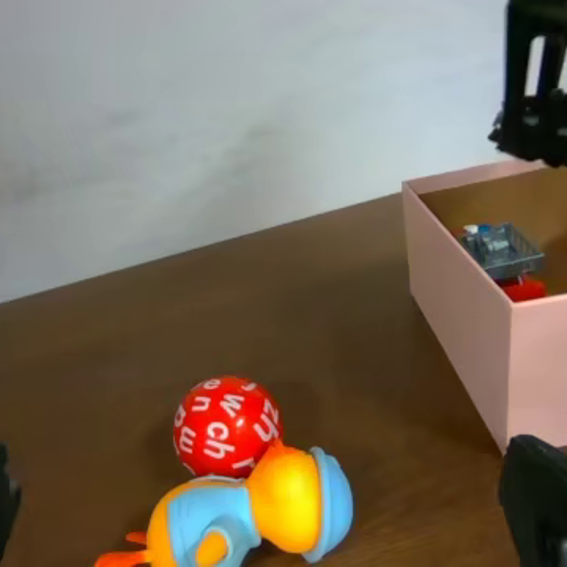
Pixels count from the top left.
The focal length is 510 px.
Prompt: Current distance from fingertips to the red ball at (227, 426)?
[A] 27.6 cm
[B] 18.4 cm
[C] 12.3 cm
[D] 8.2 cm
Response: B

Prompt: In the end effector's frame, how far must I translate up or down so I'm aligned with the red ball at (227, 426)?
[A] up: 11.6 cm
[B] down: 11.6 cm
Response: B

